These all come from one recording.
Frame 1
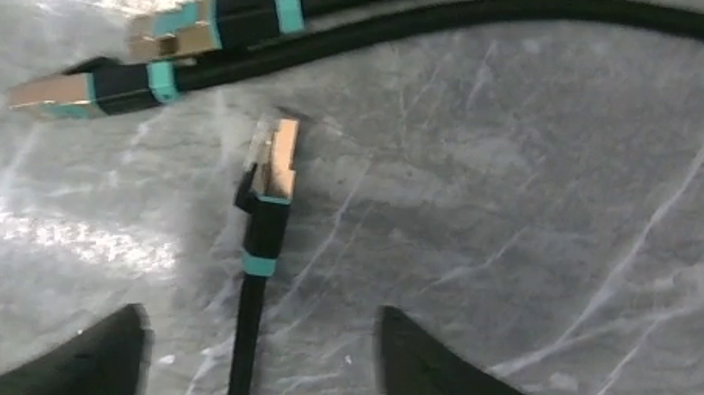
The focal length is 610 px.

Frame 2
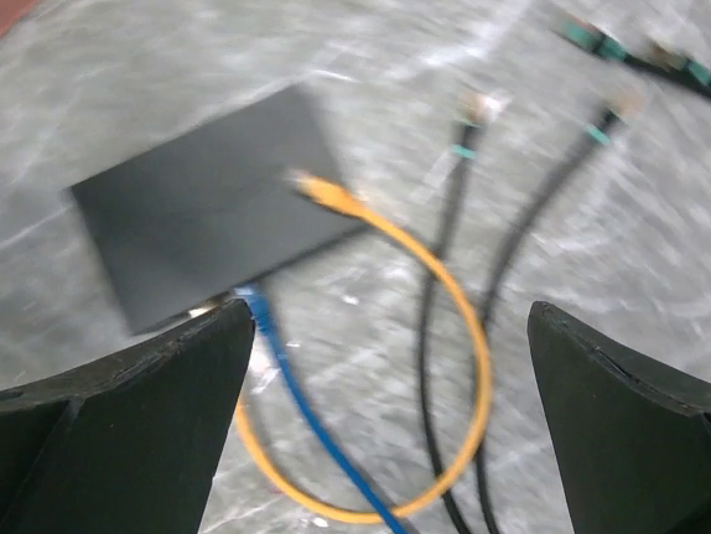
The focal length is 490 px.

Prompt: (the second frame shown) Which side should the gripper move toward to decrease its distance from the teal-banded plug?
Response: right

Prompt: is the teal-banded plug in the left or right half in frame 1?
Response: left

